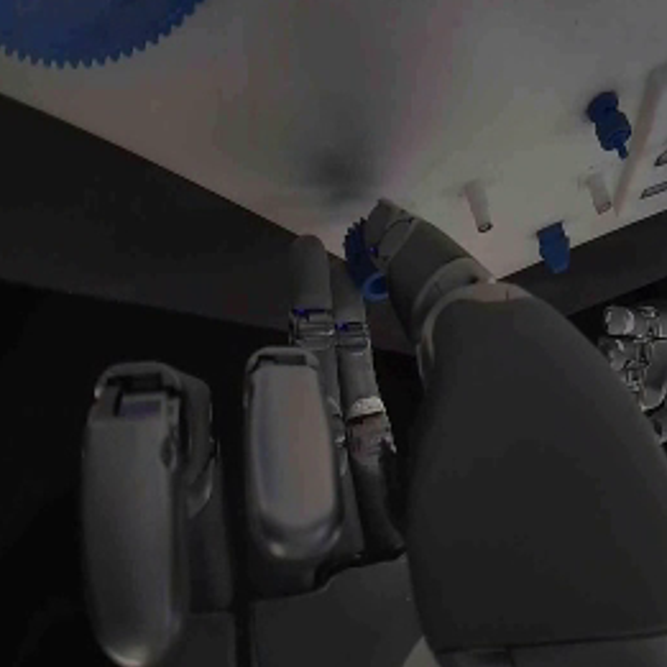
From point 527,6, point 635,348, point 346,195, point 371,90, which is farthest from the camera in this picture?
point 635,348

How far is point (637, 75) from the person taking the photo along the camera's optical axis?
0.265ft

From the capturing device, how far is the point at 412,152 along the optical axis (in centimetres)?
12.2

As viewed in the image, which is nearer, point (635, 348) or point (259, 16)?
point (259, 16)

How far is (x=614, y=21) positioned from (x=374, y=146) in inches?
3.49

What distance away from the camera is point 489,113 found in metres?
0.11

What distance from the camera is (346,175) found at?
0.424 ft

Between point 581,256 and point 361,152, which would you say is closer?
point 361,152

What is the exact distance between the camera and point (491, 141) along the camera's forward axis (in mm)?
120

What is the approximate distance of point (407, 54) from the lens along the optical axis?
3.32 inches

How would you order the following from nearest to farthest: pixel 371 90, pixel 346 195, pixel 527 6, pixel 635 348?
pixel 527 6 → pixel 371 90 → pixel 346 195 → pixel 635 348

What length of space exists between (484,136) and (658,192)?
0.488ft

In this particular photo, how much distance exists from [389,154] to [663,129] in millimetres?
125

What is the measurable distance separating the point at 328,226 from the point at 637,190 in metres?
0.18

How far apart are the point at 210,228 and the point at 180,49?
78 mm

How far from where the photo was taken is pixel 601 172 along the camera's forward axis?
139mm

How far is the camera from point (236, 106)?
9.3 centimetres

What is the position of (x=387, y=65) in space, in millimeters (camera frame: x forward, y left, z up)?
(87, -12, 61)

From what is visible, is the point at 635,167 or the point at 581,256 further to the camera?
the point at 581,256

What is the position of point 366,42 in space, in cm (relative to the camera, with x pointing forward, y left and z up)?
(8.0, -0.6, 6.2)

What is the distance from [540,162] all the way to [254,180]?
0.12 m

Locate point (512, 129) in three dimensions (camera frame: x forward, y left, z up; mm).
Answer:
(112, -66, 65)

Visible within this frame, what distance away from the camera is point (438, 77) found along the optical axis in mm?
92
